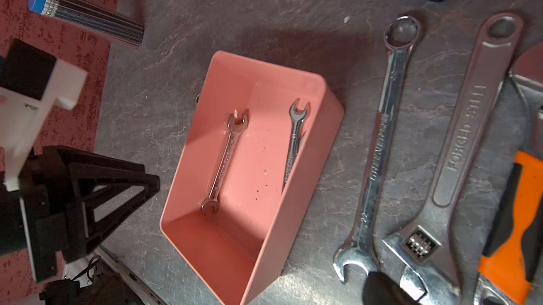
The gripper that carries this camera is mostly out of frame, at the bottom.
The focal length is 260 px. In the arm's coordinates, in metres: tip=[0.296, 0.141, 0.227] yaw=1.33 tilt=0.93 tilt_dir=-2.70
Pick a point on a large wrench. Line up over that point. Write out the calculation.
Large wrench: at (355, 253)
Spot straight below the gripper: (381, 233)
Offset right in the picture: about -0.025 m
Offset up in the picture: about -0.020 m
Picture right, in the arm's axes = (cos(yaw), sin(yaw)) = (cos(1.33), sin(1.33)) = (0.238, 0.971)
Picture up, in the arm's axes = (-sin(yaw), cos(yaw)) = (-0.971, 0.238)
Move = offset right * picture right + offset up * picture up = -0.025 * (0.238, 0.971) + (-0.020) * (-0.971, 0.238) = (0.013, -0.029) m
Goal = tip + move = (0.296, 0.141) + (0.013, -0.029) = (0.309, 0.112) m
Length of the move = sqrt(0.013^2 + (-0.029)^2) = 0.032 m
Lined up before the move (within 0.02 m)? 0.032 >= 0.02, so no
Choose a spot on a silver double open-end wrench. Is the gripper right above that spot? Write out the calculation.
Silver double open-end wrench: at (209, 208)
Spot straight below the gripper: (381, 233)
Offset right in the picture: about -0.229 m
Offset up in the picture: about 0.018 m
Picture right, in the arm's axes = (cos(yaw), sin(yaw)) = (cos(1.33), sin(1.33)) = (0.238, 0.971)
Picture up, in the arm's axes = (-sin(yaw), cos(yaw)) = (-0.971, 0.238)
Move = offset right * picture right + offset up * picture up = -0.229 * (0.238, 0.971) + 0.018 * (-0.971, 0.238) = (-0.072, -0.218) m
Goal = tip + move = (0.296, 0.141) + (-0.072, -0.218) = (0.224, -0.077) m
Length of the move = sqrt((-0.072)^2 + (-0.218)^2) = 0.230 m
Lined up (within 0.02 m)? 0.230 >= 0.02, so no
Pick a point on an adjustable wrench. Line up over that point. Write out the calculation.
Adjustable wrench: at (512, 249)
Spot straight below the gripper: (381, 233)
Offset right in the picture: about 0.089 m
Offset up in the picture: about -0.003 m
Picture right, in the arm's axes = (cos(yaw), sin(yaw)) = (cos(1.33), sin(1.33)) = (0.238, 0.971)
Picture up, in the arm's axes = (-sin(yaw), cos(yaw)) = (-0.971, 0.238)
Move = offset right * picture right + offset up * picture up = 0.089 * (0.238, 0.971) + (-0.003) * (-0.971, 0.238) = (0.024, 0.086) m
Goal = tip + move = (0.296, 0.141) + (0.024, 0.086) = (0.320, 0.227) m
Length of the move = sqrt(0.024^2 + 0.086^2) = 0.089 m
Lined up before the move (within 0.02 m)? 0.089 >= 0.02, so no
